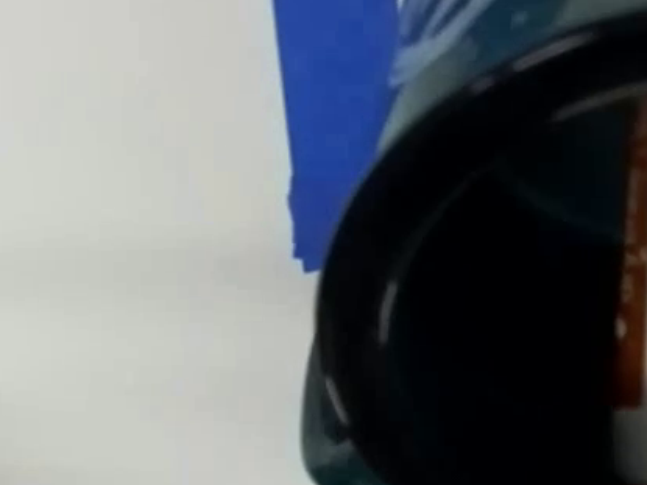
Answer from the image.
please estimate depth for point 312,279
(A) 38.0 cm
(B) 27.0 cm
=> B
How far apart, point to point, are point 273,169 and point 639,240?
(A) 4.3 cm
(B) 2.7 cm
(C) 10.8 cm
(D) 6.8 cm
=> C
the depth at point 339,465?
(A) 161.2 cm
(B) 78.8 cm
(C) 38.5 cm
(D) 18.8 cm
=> D
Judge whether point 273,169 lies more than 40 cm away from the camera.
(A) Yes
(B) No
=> B
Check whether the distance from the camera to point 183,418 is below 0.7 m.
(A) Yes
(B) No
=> A
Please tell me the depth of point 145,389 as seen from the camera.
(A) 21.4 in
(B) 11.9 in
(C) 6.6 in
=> B
